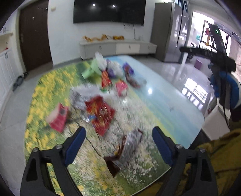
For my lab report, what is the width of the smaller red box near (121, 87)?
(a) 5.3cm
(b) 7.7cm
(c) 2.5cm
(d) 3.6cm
d

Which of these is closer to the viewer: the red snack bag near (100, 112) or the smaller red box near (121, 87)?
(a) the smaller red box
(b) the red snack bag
b

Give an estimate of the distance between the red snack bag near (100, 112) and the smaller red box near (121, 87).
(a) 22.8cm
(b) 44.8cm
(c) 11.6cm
c

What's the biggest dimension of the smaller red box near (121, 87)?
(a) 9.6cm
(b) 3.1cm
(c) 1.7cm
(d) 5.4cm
d

